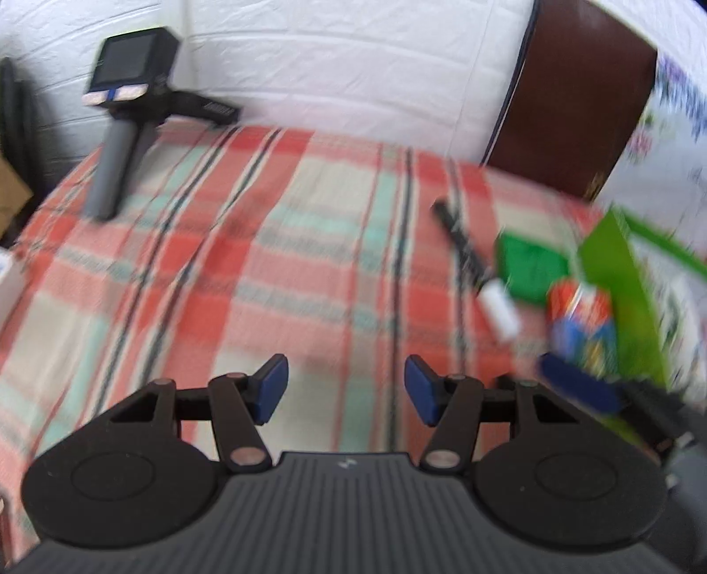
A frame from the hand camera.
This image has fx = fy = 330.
Query: Quick one: depth of the surface at <488, 286>?
Result: approx. 8.6 inches
Query: Camera-to-flat green box at <530, 270> range?
Result: approx. 8.9 inches
Query: i need the depth for the red-and-blue card pack at <583, 327>
Result: approx. 7.5 inches
